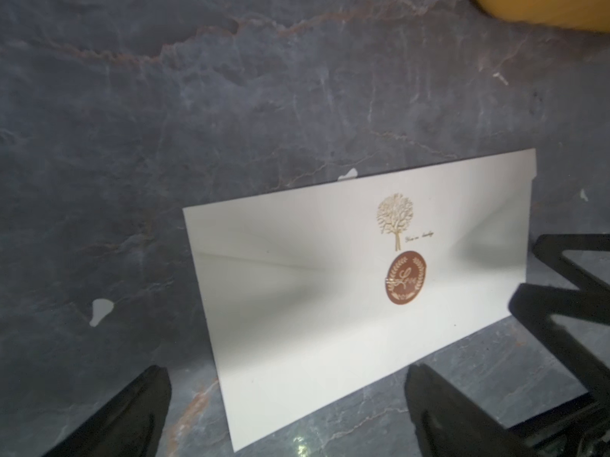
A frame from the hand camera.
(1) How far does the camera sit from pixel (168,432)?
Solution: 4.3 inches
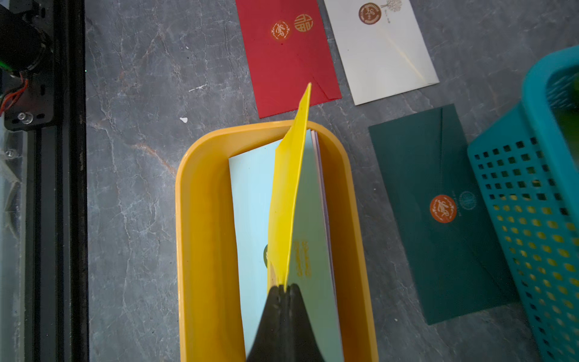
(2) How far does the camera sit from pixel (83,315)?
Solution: 9.8 inches
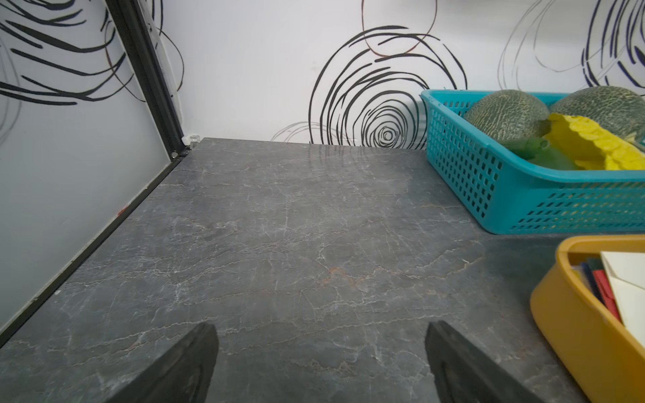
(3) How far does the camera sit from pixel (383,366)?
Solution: 6.9 inches
